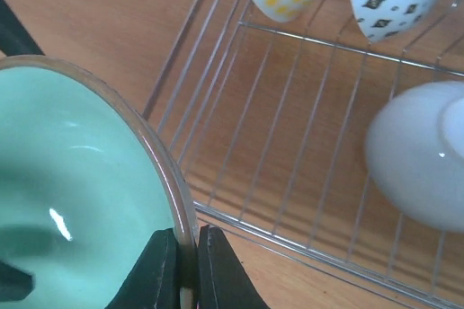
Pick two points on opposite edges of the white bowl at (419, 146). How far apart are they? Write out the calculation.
Physical span ≈ 10.3 cm
Edge pixels: (419, 86), (419, 221)
Span in the image = 221 − 86 = 135 px
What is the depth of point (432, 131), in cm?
24.3
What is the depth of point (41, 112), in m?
0.13
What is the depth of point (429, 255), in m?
0.29
